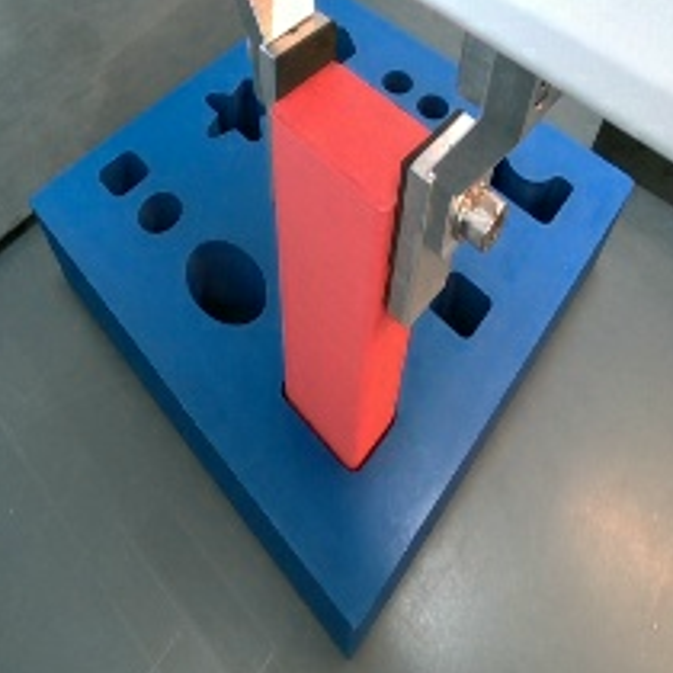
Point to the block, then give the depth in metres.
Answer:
[197, 402], 0.205 metres

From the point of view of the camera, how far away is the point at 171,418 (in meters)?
0.243

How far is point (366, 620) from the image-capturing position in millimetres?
180

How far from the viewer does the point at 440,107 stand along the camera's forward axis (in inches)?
12.14

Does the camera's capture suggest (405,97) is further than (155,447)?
Yes

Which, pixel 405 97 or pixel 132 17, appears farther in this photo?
pixel 132 17

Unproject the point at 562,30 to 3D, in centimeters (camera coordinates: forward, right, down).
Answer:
(6.9, 3.1, -3.1)

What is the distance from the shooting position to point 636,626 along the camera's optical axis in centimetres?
21.7

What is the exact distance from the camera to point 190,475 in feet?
0.791

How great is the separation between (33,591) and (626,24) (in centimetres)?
25.5

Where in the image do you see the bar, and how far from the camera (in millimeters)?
(354, 293), 140 millimeters

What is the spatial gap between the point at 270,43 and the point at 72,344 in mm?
201

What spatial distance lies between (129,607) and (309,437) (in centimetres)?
9.9

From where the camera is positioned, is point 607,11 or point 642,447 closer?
point 607,11

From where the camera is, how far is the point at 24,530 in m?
0.227

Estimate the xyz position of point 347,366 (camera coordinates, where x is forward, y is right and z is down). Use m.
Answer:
(0.161, 0.003, 0.007)

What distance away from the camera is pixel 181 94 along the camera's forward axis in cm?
29.8

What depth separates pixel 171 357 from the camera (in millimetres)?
214

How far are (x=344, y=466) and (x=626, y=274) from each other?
213 millimetres
